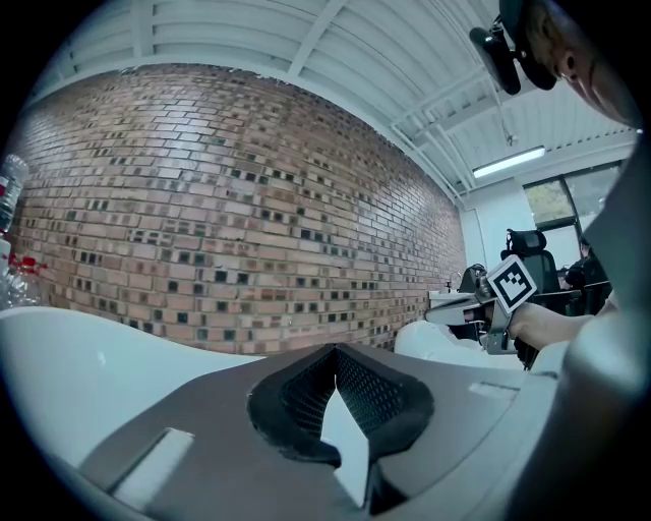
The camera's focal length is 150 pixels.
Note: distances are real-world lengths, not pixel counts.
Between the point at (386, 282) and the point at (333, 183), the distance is 735 mm.
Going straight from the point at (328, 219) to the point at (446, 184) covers 2839 mm.
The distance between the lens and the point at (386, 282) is 1013 mm.
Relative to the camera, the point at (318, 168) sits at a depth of 833 mm.
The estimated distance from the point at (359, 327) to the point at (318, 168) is 980 mm.
